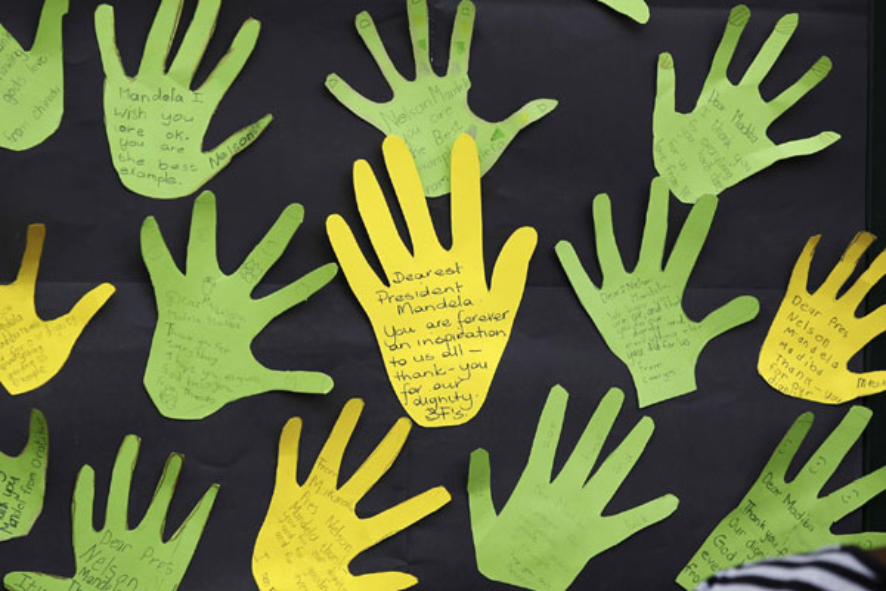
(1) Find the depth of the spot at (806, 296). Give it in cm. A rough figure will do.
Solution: about 96 cm
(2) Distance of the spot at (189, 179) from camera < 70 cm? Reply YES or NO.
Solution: NO
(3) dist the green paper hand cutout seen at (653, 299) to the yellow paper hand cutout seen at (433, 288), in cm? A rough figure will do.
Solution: about 14 cm
